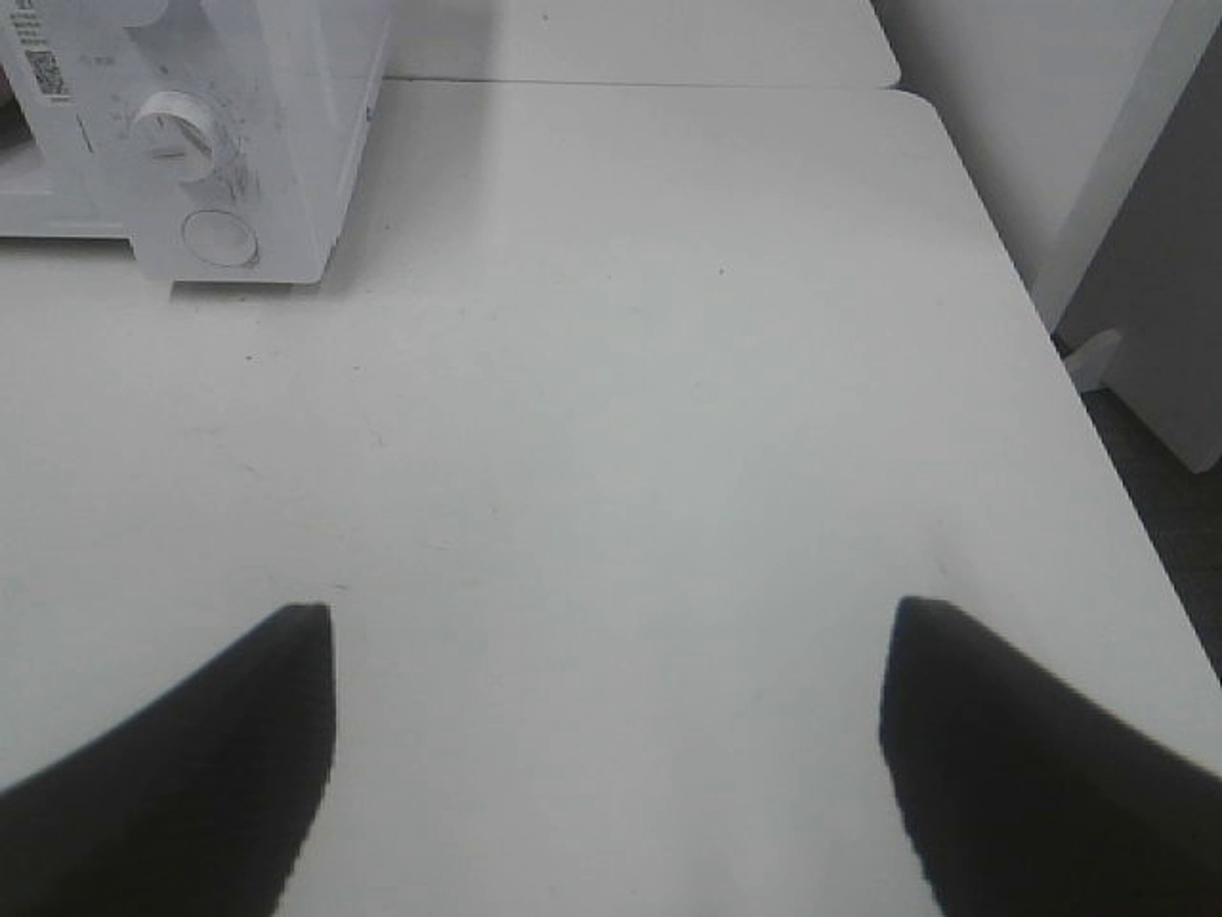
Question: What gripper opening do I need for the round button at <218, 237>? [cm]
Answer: Somewhere near 3.5 cm.

